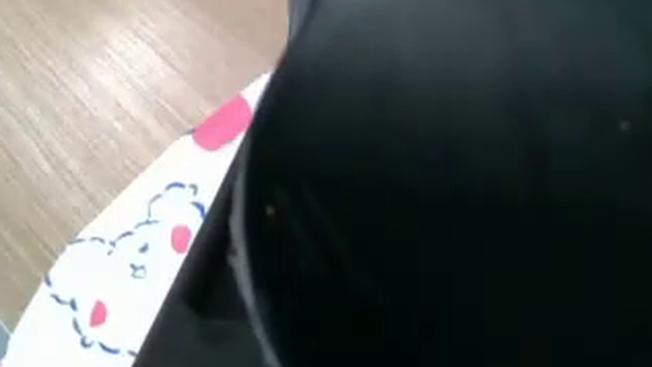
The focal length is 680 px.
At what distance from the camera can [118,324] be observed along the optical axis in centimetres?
24.4

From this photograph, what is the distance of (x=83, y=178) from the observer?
396mm

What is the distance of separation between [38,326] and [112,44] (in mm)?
242

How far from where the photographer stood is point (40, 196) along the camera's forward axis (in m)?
0.394

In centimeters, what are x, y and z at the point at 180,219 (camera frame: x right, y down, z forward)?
(-5.4, 1.3, 25.7)

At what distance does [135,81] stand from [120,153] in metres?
0.052

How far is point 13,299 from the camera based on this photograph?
36.6 centimetres

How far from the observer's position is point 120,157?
0.399 m

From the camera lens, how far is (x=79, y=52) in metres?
0.440

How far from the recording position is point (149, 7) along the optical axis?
17.72 inches

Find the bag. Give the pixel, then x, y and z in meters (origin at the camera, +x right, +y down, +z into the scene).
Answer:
(137,273), at (-0.068, 0.032, 0.250)

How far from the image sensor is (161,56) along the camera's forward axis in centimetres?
42.9

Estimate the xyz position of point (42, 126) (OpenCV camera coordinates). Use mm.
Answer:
(-172, -35, 417)
